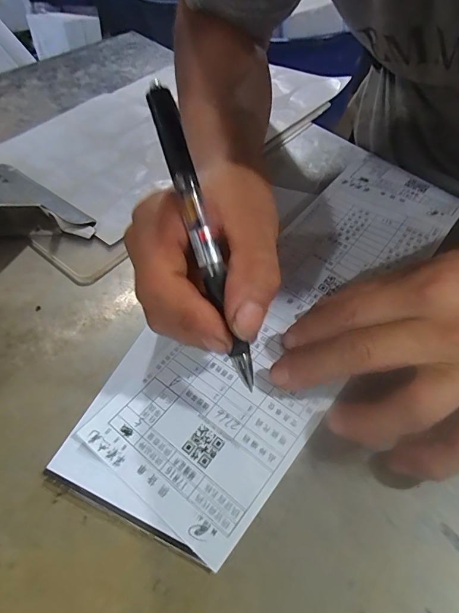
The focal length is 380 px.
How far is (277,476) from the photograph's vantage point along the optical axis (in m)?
0.179

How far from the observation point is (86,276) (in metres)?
0.271

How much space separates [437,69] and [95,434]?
35.3 cm

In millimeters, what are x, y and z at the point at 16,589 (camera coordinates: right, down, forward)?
(-89, 118, 161)

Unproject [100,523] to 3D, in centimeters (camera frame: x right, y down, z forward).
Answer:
(-5.9, 9.8, 17.4)

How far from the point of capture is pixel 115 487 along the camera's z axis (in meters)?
0.182

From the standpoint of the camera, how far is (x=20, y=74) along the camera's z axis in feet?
1.721

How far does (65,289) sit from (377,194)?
24.0 cm

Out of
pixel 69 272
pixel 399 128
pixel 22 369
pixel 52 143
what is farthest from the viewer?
pixel 399 128

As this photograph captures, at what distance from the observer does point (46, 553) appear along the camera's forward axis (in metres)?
0.169

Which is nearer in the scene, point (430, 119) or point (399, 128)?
point (430, 119)

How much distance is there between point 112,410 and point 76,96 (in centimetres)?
42.1

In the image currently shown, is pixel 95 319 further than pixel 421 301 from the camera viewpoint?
Yes

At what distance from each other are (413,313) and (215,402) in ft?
0.347

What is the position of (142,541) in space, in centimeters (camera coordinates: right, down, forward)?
(-3.8, 10.3, 16.9)

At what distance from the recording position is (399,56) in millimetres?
307

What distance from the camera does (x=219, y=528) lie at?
0.167 meters

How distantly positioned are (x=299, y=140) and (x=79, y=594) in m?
0.367

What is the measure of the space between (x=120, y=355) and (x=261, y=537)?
0.123m

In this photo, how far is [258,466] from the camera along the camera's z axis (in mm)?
182

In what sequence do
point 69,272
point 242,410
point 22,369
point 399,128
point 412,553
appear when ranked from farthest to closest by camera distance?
point 399,128 > point 69,272 > point 22,369 > point 242,410 > point 412,553

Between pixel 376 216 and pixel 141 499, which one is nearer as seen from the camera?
pixel 141 499

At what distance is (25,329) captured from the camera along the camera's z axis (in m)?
0.246
